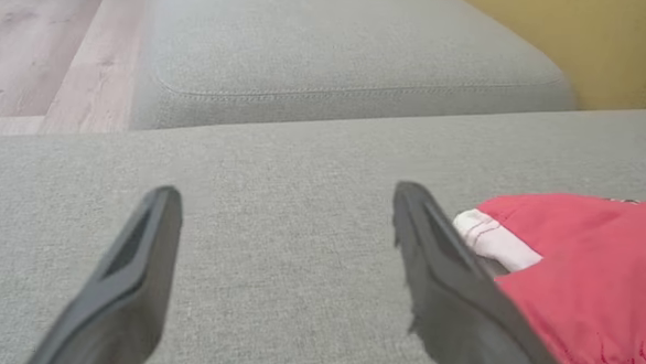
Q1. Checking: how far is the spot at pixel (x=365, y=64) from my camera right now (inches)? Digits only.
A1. 25.7

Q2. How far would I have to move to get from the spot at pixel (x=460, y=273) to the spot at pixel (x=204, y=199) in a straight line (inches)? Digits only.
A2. 10.9

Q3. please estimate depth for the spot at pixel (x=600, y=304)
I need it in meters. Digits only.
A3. 0.211

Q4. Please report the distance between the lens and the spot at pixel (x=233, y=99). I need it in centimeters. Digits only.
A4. 59.9

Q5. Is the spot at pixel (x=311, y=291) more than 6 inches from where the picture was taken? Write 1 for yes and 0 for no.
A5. 1

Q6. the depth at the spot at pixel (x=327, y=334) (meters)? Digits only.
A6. 0.259

